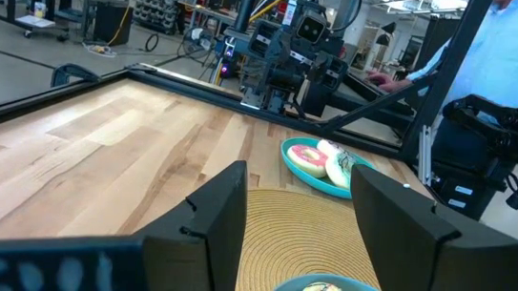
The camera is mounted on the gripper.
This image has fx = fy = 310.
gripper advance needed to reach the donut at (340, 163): 37 cm
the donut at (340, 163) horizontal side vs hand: right
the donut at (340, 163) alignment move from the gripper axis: 10 cm right; 19 cm down
